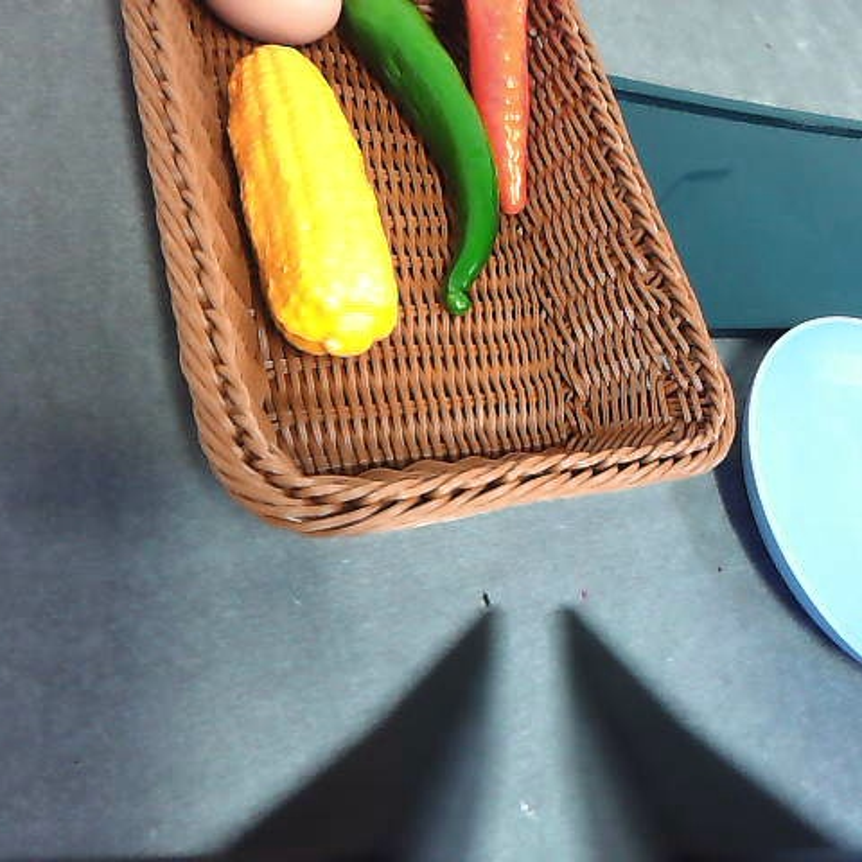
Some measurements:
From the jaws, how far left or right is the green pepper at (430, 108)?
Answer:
4.5 centimeters to the left
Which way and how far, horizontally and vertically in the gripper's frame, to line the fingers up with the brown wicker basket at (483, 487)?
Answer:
1.6 centimeters to the left and 3.8 centimeters down
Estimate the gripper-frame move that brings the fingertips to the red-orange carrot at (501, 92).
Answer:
1.4 centimeters to the left, 8.5 centimeters up and 28.8 centimeters forward
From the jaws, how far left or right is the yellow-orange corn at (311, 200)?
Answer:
7.5 centimeters to the left
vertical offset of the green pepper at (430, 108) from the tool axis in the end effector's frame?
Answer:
7.8 centimeters up
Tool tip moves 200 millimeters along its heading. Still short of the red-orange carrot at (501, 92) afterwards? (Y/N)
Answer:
Y
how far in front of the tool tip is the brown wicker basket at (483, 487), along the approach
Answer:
13.5 centimeters
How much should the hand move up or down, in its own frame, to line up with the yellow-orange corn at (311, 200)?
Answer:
4.8 centimeters up
